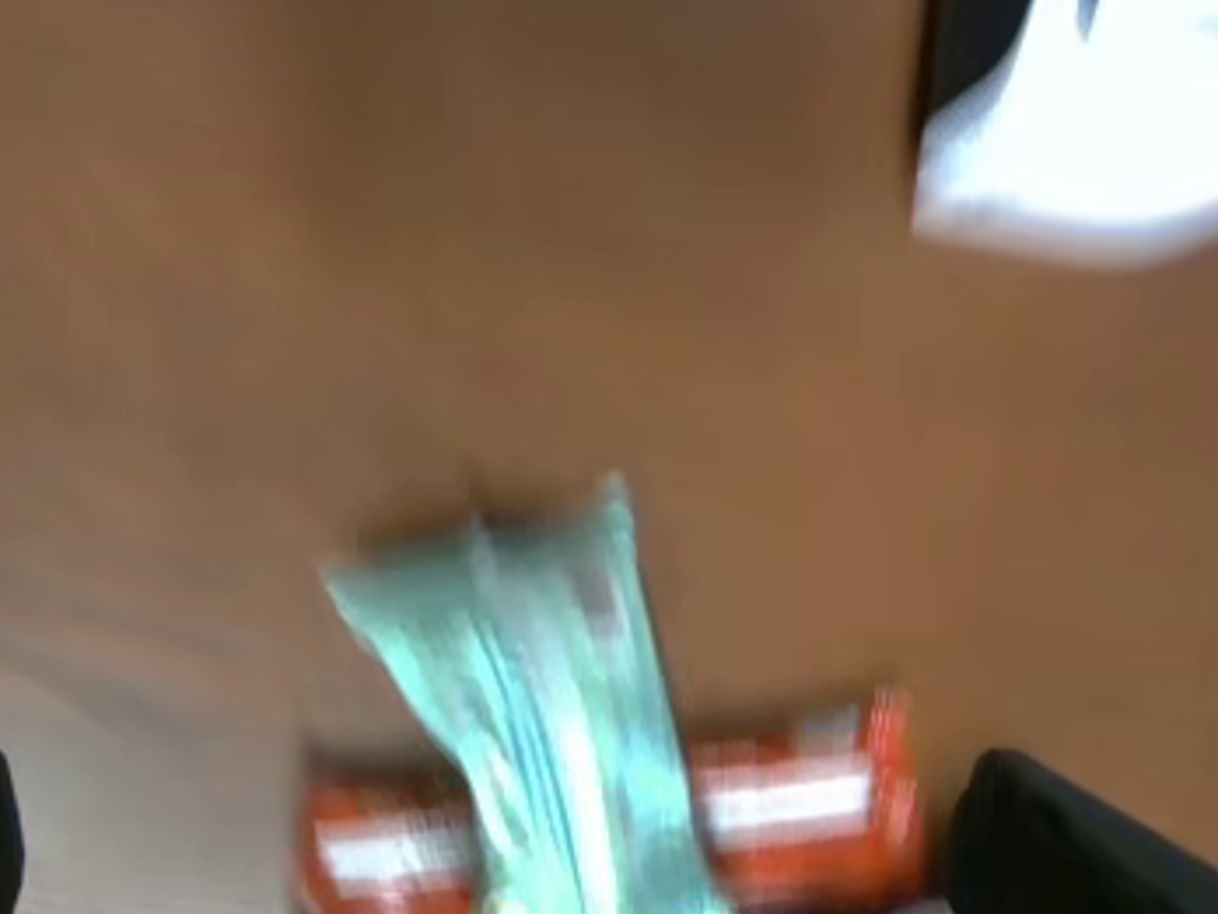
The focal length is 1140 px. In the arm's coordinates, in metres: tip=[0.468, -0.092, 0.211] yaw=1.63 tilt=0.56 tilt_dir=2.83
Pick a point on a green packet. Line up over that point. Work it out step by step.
Green packet: at (495, 614)
Where the gripper would land: (295, 585)
Error right in the image ≈ 0.046 m
Error up in the image ≈ -0.004 m
Image right, in the arm's axes = (cos(yaw), sin(yaw)) = (cos(1.63), sin(1.63)) = (-0.059, 0.998)
Image up, in the arm's axes = (-sin(yaw), cos(yaw)) = (-0.998, -0.059)
Move = error right × image right + error up × image up = 0.046 × (-0.059, 0.998) + (-0.004) × (-0.998, -0.059) = (0.001, 0.046) m
New position = tip + move = (0.468, -0.092) + (0.001, 0.046) = (0.469, -0.046) m
Distance to move = √(0.001² + 0.046²) = 0.046 m
Lined up to begin with (within 0.02 m)? 0.046 ≥ 0.02, so no
